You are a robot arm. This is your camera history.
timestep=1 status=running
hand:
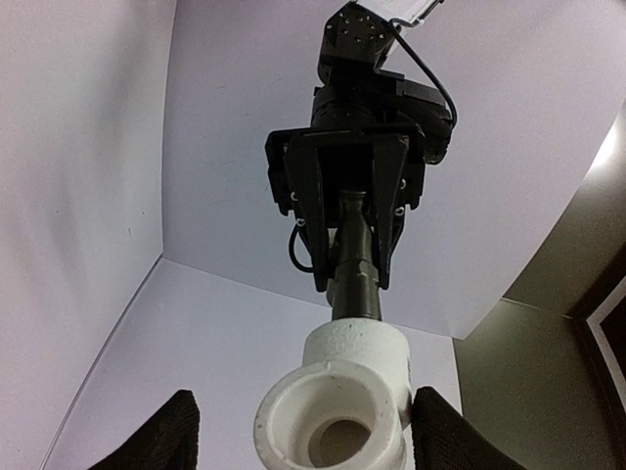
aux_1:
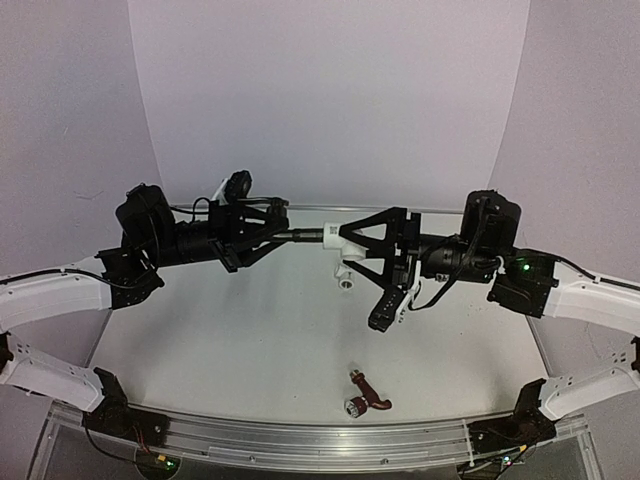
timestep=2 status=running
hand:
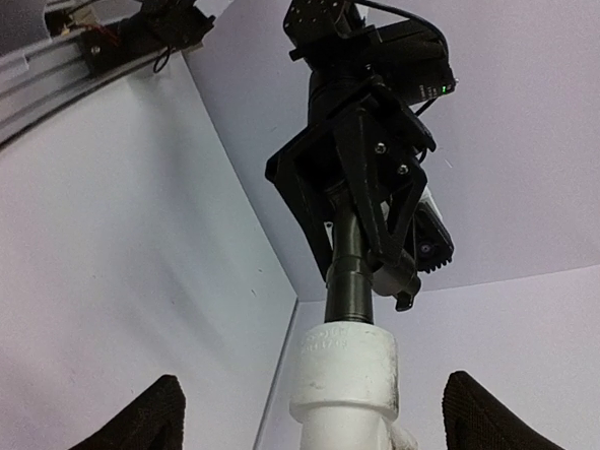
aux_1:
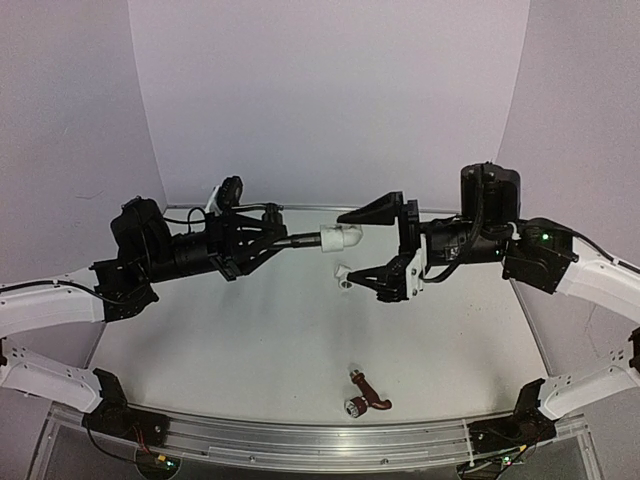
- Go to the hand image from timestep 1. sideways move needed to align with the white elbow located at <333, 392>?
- right: 0.5 cm
